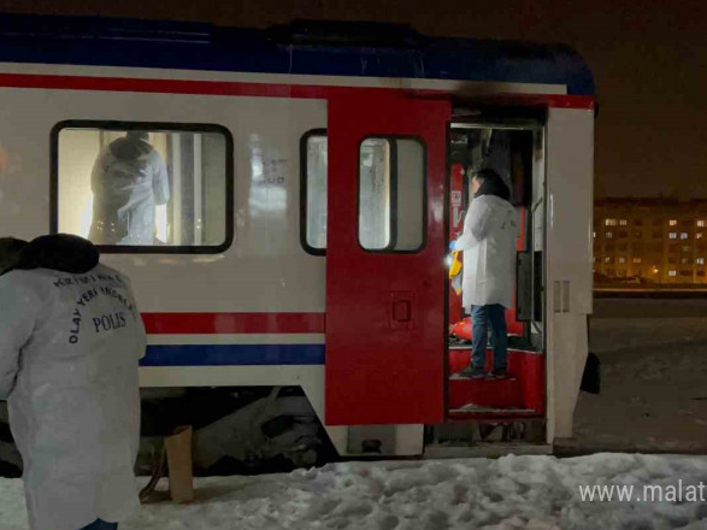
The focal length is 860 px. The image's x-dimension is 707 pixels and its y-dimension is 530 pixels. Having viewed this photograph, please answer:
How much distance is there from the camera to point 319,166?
5928mm

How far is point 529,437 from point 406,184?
2111 mm

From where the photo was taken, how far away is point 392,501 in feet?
17.8

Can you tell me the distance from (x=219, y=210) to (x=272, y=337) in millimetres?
937

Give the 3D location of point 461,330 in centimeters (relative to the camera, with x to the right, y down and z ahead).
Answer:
(100, 60, 785)

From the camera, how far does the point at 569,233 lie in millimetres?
6211

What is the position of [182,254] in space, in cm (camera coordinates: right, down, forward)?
(-114, -7, 574)

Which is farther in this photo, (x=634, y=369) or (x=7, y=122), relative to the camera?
(x=634, y=369)

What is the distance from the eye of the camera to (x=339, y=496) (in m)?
5.51

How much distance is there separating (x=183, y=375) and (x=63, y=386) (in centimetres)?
279

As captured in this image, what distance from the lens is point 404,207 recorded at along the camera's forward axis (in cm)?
601

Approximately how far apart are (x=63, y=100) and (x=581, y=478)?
433 centimetres

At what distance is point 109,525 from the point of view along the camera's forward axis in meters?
3.17

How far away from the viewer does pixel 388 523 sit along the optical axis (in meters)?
5.12

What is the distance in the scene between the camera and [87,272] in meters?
3.13

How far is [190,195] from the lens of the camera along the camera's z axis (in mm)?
5891

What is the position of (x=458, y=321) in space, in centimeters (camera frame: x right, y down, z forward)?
(102, 54, 828)

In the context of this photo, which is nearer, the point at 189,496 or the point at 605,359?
the point at 189,496

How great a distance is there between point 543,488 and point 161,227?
3115 millimetres

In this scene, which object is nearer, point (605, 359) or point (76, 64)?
point (76, 64)

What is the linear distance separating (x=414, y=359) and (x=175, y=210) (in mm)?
1941
